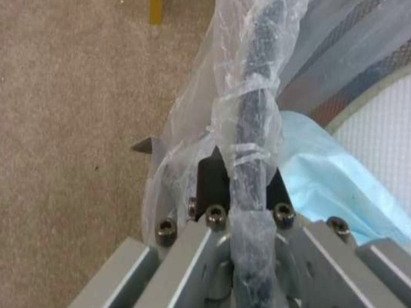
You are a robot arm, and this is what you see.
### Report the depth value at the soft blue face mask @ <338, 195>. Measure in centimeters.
17.6cm

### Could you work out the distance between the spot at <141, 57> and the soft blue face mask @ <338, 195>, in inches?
16.1in

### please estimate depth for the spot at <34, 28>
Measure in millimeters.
456mm

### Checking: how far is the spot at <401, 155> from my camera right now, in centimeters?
17.0cm

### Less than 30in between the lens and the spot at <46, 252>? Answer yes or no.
yes

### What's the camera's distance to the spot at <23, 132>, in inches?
15.1in

